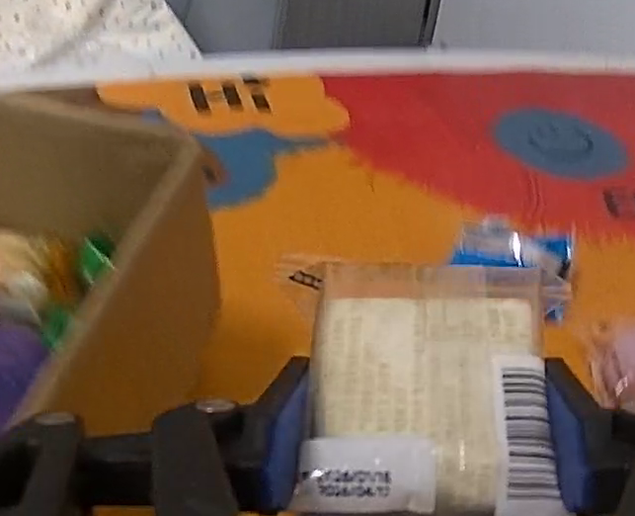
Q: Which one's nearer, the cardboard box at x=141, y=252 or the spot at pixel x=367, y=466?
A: spot at pixel x=367, y=466
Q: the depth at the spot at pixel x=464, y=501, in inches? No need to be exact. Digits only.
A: 5
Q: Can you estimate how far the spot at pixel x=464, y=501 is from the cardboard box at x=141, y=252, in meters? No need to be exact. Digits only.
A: 0.12
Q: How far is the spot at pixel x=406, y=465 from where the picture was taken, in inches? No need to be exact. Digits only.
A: 5
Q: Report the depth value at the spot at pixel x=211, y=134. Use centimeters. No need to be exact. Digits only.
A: 44
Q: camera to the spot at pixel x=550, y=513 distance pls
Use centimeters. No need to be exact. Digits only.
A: 12
